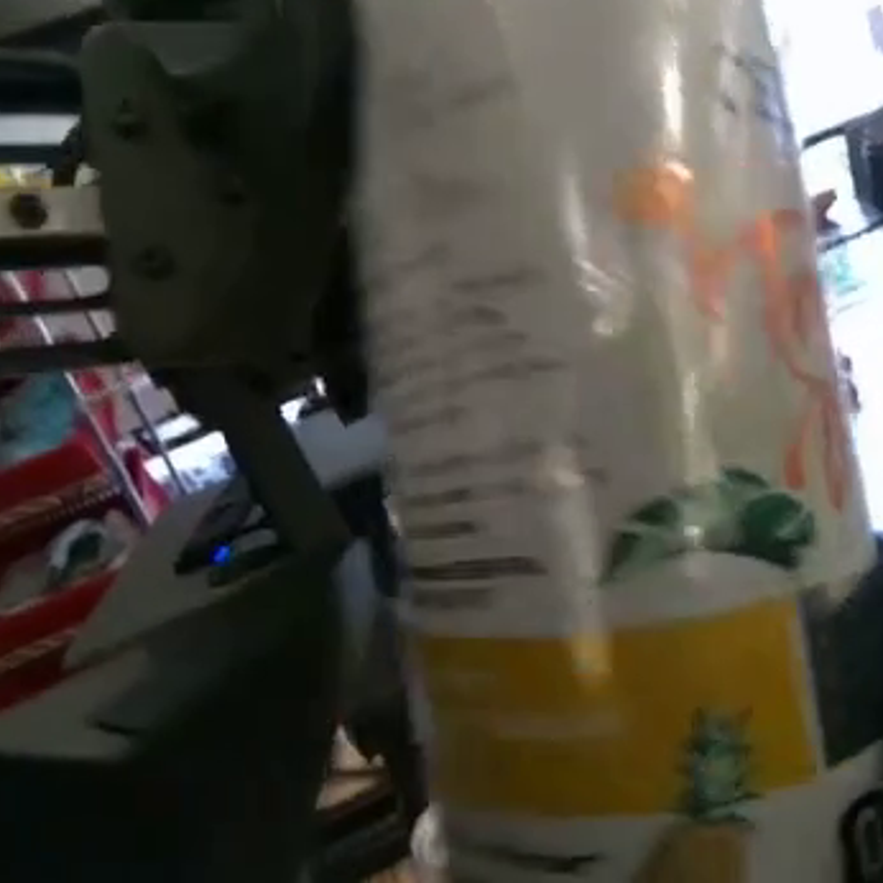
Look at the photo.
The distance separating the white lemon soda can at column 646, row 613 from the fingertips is 3.5cm.
